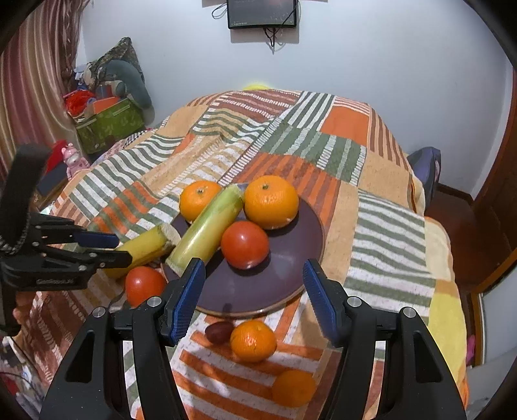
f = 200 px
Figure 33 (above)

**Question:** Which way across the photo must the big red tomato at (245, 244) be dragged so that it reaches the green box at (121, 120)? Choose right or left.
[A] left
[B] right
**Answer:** [A] left

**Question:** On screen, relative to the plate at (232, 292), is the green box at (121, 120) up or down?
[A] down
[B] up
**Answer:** [B] up

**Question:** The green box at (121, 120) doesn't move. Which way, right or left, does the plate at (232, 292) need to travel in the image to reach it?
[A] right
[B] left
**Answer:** [B] left

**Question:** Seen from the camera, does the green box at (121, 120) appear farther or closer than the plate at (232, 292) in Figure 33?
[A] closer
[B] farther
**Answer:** [B] farther

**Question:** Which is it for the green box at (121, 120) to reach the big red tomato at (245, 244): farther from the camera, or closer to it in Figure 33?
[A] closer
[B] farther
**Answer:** [A] closer

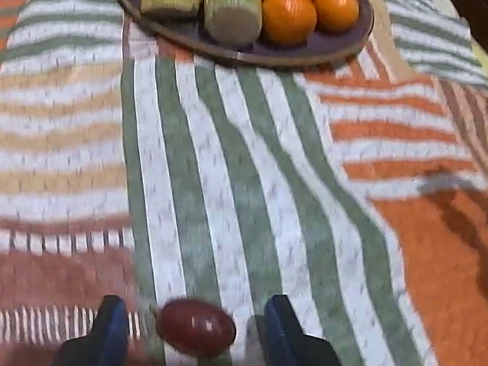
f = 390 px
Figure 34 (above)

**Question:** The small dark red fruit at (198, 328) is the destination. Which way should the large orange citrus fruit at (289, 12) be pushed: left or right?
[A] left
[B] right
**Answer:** [A] left

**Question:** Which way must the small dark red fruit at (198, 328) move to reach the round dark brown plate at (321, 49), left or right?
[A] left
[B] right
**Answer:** [B] right

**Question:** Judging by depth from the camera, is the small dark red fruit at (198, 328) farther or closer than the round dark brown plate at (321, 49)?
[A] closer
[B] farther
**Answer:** [A] closer

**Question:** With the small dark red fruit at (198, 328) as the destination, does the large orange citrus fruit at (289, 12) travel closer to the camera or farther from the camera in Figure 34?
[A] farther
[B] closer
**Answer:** [B] closer

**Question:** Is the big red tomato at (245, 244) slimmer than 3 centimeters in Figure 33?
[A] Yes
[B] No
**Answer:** [B] No

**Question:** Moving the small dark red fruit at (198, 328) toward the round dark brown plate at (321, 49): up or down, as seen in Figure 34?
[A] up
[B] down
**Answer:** [A] up

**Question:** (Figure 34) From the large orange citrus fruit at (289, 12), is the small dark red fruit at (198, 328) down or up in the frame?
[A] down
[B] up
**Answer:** [A] down

